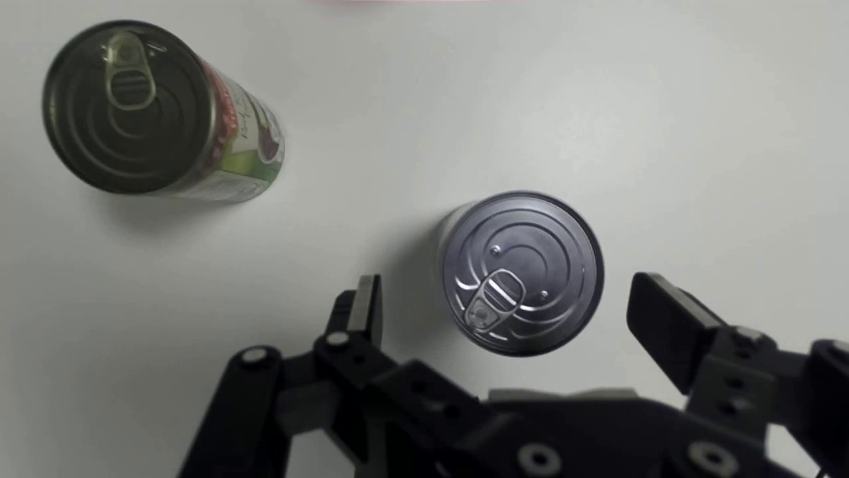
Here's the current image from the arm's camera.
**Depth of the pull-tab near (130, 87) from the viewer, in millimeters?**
196 millimeters

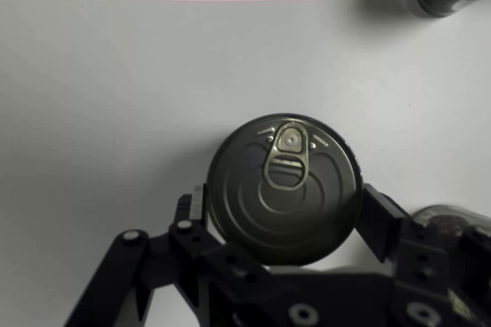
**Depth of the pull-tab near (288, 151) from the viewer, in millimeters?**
147 millimeters

